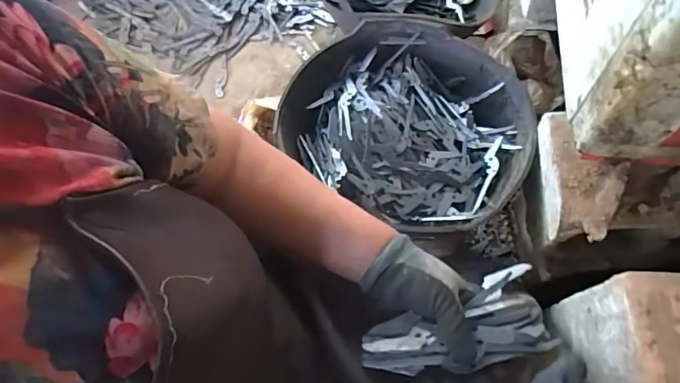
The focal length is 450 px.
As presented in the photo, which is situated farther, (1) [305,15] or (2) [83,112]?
(1) [305,15]

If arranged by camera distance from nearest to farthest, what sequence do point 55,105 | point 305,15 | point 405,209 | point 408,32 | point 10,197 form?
point 10,197 < point 55,105 < point 405,209 < point 408,32 < point 305,15

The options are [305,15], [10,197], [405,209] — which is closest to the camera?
[10,197]

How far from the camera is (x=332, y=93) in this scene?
83.3cm

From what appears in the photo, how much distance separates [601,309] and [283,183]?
0.415 metres

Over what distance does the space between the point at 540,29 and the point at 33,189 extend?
106.9 cm

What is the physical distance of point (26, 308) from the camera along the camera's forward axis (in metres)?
0.212

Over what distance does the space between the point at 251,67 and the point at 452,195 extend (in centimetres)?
79.2

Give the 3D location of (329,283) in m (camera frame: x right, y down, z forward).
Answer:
(-0.007, 0.098, 0.506)

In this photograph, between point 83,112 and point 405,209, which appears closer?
point 83,112

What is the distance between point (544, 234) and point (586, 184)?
0.355ft

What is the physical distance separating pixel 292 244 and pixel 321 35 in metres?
1.001

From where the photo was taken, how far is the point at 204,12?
1374mm

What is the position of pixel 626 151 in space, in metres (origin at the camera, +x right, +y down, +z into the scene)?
(0.377, -0.051, 0.538)

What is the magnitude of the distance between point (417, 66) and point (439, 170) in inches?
9.62

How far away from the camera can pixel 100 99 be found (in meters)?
0.267

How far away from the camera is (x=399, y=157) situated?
29.84 inches

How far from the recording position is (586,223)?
1.869 ft

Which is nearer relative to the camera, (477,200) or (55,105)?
(55,105)

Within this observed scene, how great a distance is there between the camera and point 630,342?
0.458 m

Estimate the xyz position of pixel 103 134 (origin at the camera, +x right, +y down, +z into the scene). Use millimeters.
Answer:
(-123, -32, 261)

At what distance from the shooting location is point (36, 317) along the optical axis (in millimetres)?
215

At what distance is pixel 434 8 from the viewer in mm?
1118
